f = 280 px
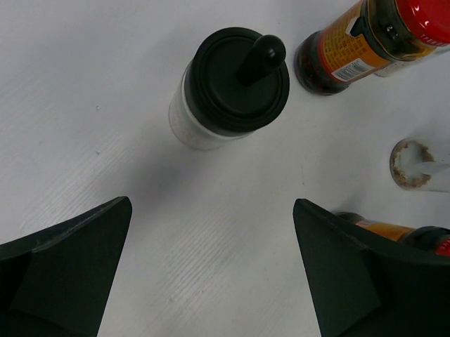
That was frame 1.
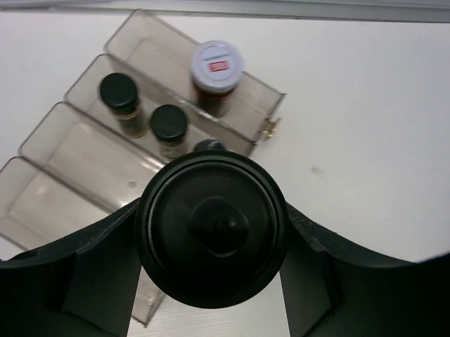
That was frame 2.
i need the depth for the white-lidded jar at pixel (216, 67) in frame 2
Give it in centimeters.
about 31.2 centimeters
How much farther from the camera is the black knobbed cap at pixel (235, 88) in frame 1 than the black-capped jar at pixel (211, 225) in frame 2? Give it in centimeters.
6.5 centimeters
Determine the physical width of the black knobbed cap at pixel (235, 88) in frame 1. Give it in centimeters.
about 6.3 centimeters
